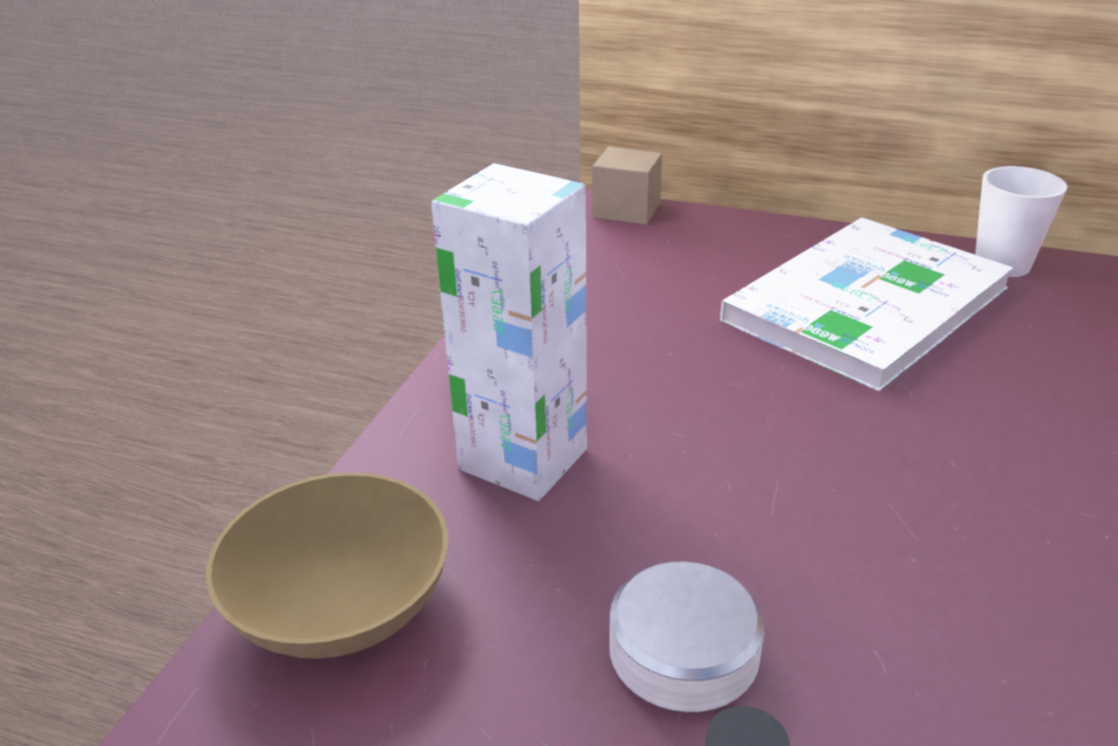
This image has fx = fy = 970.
How much distance separates the camera from the cup at pixel (1016, 215)? Answer: ~0.875 meters
What's the camera's distance to the box at pixel (514, 324)? Answer: ~0.595 meters
Checking: how far is the cup at pixel (1016, 215) from the book at pixel (866, 300)? Answer: ~0.168 meters
Is the book at pixel (866, 300) further away from the camera than the can at pixel (686, 636)? Answer: yes
Which of the surface at (515, 405) and the surface at (194, 608) is at the greater distance from the camera? Answer: the surface at (194, 608)
Which one is less deep in the scene, the surface at (446, 401) or the surface at (527, 404)? Answer: the surface at (527, 404)
In terms of depth, which comes first from the camera: the surface at (26, 647) or the surface at (876, 238)? Answer: the surface at (876, 238)
